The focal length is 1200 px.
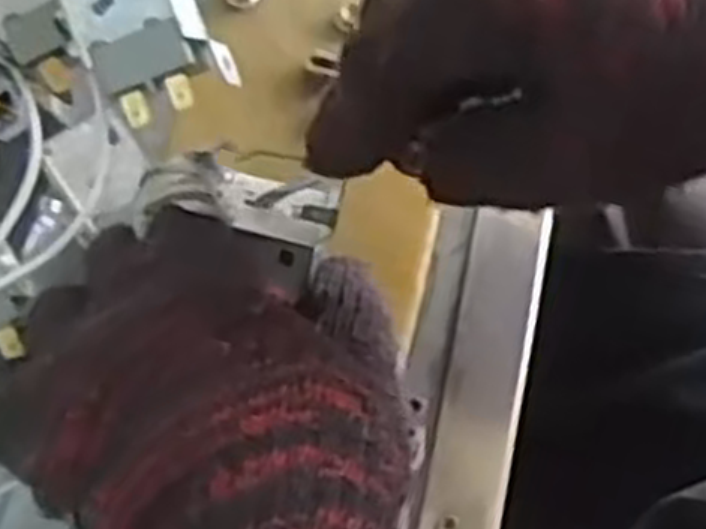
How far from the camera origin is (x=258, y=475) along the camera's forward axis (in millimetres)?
287

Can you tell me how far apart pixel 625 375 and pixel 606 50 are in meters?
0.260

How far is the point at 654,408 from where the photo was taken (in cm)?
49.6

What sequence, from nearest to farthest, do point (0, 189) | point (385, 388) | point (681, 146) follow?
point (681, 146), point (385, 388), point (0, 189)

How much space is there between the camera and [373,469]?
0.297m

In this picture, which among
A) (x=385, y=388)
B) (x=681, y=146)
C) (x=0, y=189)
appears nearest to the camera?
(x=681, y=146)

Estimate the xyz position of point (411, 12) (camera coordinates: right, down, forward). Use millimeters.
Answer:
(14, -59, 282)

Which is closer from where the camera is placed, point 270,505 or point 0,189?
point 270,505

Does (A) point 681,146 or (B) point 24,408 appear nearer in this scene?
(A) point 681,146

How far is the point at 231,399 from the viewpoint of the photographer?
0.296 metres

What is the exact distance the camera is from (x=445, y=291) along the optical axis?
407 mm

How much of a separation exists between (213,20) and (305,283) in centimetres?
13.2

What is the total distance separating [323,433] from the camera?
0.294 metres

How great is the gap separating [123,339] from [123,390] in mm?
14

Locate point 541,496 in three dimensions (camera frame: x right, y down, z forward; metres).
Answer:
(0.089, 0.109, 0.551)

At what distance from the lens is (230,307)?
310mm

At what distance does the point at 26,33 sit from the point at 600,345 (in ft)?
0.886

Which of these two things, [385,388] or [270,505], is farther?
[385,388]

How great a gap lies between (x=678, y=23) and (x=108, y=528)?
0.596 feet

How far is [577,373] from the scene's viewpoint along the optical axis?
19.97 inches

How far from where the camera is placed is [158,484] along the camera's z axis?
296mm

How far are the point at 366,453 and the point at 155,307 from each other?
0.221 feet

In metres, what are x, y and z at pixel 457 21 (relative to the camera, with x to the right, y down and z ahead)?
(0.024, -0.056, 0.276)
